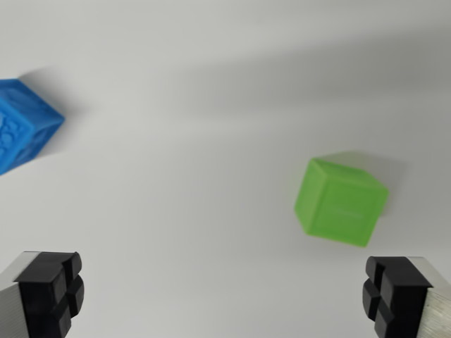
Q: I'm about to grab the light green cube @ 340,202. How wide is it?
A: 74 millimeters.
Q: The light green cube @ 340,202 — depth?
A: 294 millimeters.
